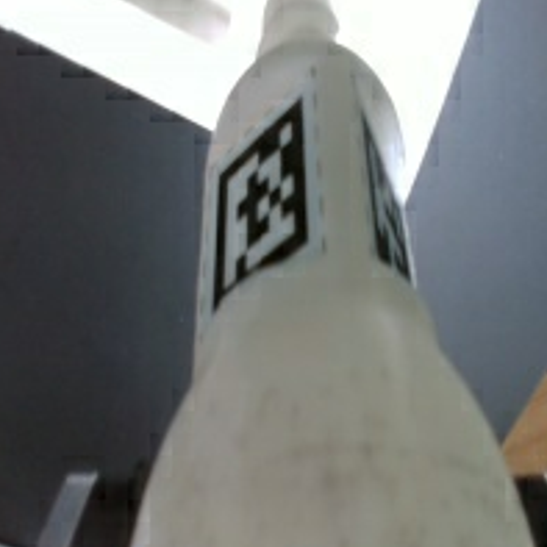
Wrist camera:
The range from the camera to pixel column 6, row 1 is 169 millimeters.
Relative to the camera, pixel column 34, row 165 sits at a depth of 231 millimeters.
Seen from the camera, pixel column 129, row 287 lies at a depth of 261 millimeters.
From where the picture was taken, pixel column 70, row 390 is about 292 millimeters away.
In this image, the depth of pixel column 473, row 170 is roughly 232 millimeters.
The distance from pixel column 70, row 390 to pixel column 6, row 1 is 162 millimeters.
